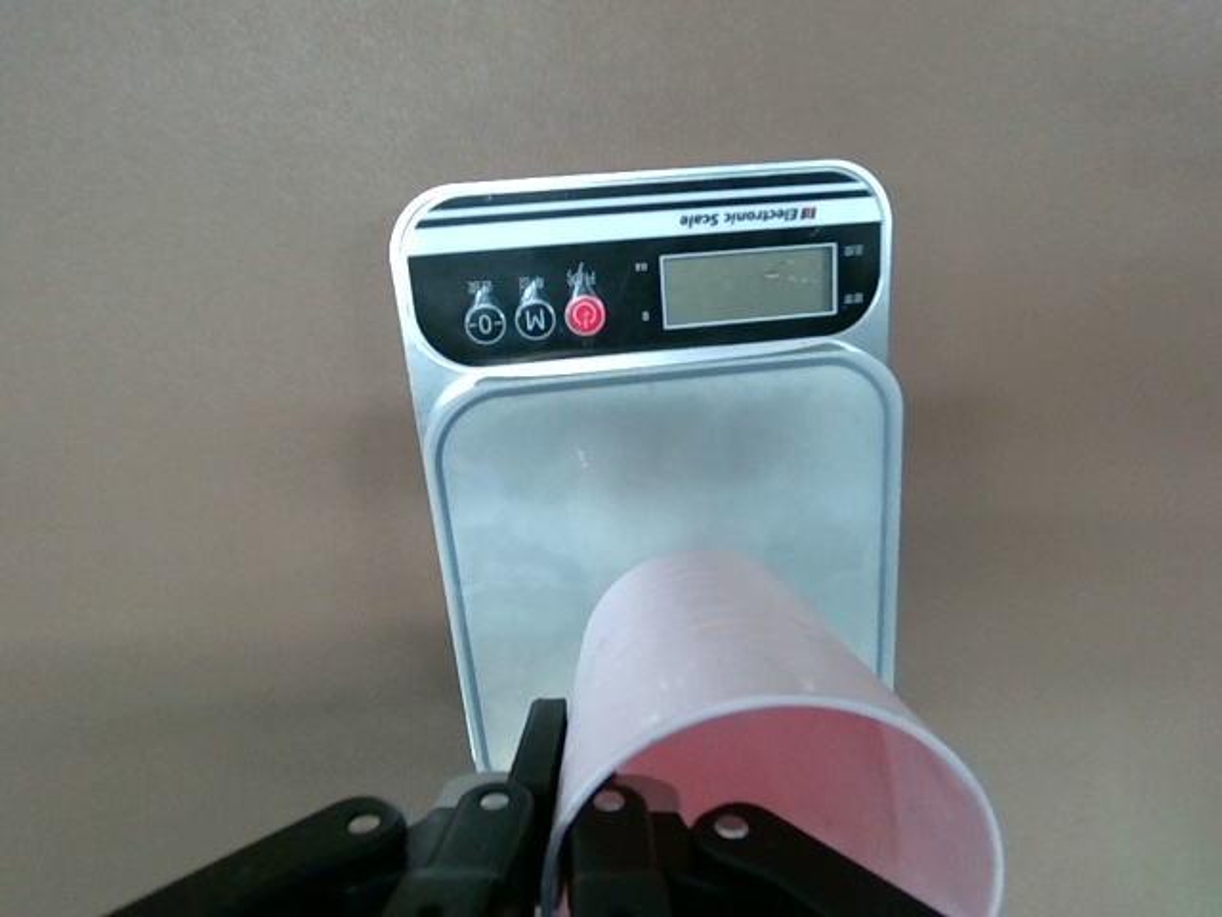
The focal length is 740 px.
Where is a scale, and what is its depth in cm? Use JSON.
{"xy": [652, 377], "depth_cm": 21.2}
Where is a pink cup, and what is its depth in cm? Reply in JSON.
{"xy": [715, 688], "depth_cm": 11.8}
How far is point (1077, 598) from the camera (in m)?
0.299
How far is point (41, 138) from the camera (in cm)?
20.4
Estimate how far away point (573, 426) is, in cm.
21.5
